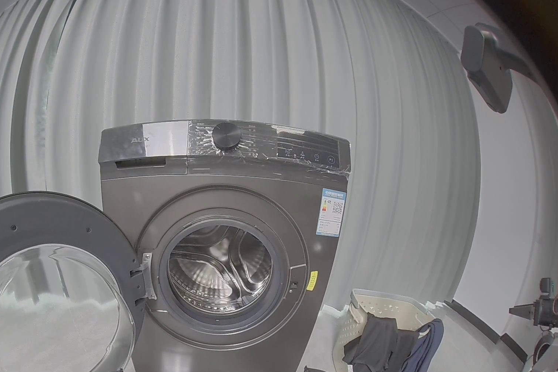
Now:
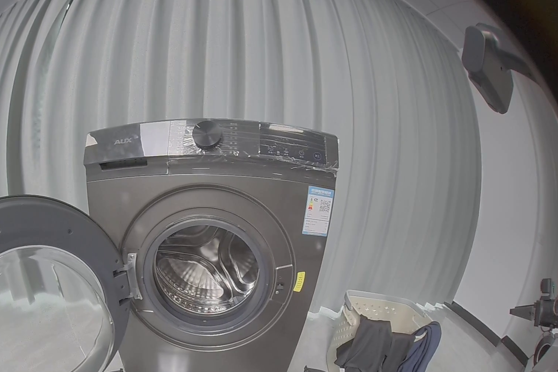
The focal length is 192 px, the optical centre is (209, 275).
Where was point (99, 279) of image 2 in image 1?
[116, 279]
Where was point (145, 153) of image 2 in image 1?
[163, 152]
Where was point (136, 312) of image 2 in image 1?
[150, 312]
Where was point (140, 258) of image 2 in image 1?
[155, 258]
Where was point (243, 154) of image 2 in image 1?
[261, 156]
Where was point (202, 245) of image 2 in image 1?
[211, 245]
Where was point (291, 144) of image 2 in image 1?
[307, 148]
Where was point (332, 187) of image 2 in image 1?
[344, 190]
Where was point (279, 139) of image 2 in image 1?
[296, 142]
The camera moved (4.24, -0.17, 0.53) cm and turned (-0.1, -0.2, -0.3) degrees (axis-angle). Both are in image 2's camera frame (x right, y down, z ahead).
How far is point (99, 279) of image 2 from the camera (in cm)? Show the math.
In image 1: (116, 279)
Lens distortion: too large to triangulate
Depth ≈ 38.7 cm
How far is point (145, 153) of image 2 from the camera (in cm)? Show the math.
In image 1: (163, 152)
Lens distortion: too large to triangulate
Depth ≈ 35.4 cm
